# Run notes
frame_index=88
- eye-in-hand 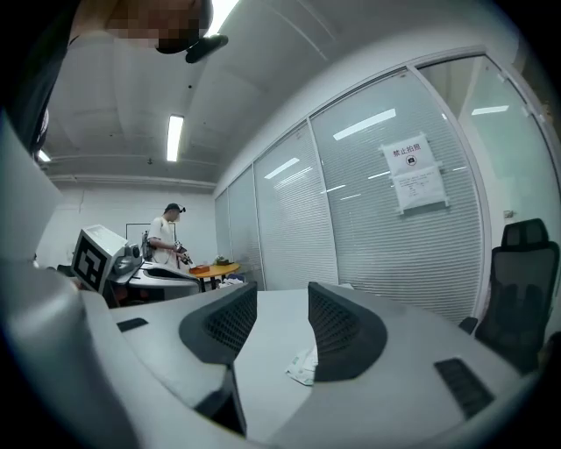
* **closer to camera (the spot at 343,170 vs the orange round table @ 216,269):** The spot at 343,170
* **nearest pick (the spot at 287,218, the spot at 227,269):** The spot at 287,218
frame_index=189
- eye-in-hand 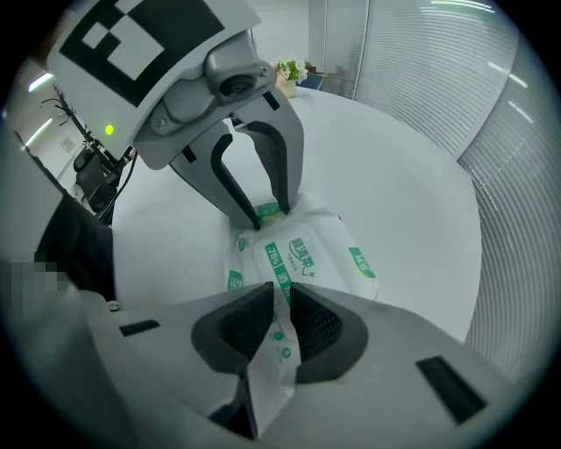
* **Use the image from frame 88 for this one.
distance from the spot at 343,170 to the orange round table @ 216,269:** 8.0 ft
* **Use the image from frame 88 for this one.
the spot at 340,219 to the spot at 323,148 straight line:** 2.3 ft
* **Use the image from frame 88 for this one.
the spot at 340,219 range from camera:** 3.5 ft
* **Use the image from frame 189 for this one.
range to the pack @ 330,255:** 0.4 ft
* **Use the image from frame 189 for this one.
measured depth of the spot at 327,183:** 0.7 ft
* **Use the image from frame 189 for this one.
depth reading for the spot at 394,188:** 0.6 ft
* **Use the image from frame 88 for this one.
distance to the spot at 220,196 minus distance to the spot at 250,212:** 4.0 ft
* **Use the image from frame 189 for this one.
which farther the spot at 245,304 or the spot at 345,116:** The spot at 345,116
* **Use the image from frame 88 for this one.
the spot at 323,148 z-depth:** 3.8 ft
